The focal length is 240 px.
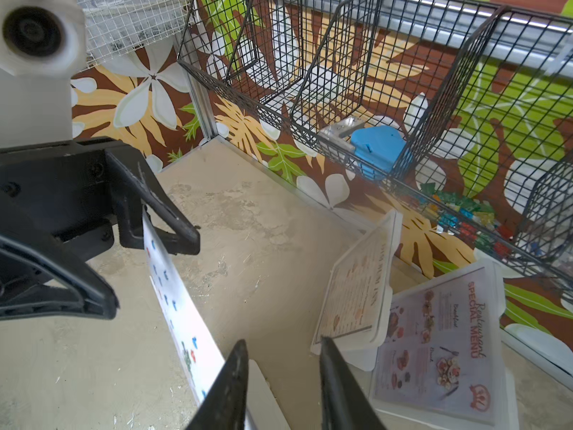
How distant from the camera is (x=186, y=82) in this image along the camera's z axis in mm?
672

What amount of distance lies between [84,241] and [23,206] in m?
0.038

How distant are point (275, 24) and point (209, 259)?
1.419 ft

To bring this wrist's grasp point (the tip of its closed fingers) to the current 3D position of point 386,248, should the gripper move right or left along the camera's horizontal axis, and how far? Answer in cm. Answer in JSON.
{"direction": "right", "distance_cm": 12.5}

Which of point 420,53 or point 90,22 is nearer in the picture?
point 420,53

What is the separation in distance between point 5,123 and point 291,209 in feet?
1.664

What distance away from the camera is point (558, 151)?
25.9cm

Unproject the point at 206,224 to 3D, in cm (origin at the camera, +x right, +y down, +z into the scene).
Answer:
(-19.5, 2.0, 57.9)

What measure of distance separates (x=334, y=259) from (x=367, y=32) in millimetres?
373

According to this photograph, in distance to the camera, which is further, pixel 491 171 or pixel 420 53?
pixel 491 171

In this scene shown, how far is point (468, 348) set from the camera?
26.1 centimetres

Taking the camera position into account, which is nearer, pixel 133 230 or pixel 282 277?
pixel 133 230

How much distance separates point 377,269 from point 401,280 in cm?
23.7

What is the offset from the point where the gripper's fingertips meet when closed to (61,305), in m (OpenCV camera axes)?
(-0.099, -0.013, 0.009)

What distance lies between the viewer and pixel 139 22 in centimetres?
39.2

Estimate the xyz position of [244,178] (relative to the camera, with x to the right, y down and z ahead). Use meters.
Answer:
(-0.117, -0.093, 0.660)

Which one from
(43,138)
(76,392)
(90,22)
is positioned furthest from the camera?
(76,392)

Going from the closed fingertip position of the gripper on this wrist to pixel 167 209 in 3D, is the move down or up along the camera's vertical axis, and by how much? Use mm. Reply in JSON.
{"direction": "up", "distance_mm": 53}

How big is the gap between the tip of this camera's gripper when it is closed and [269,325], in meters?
0.382

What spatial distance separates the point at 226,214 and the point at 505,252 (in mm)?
510

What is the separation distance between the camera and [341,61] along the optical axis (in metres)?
0.362

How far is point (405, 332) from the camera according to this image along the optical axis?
0.365 metres

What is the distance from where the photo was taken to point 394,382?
34.5 cm

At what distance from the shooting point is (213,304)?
47.2cm

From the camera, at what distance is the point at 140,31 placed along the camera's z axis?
1.308 feet

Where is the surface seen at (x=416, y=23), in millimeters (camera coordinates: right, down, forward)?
(133, -183, 249)

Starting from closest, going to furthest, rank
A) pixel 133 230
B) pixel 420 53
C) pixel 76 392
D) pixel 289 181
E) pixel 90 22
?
pixel 133 230
pixel 420 53
pixel 90 22
pixel 76 392
pixel 289 181
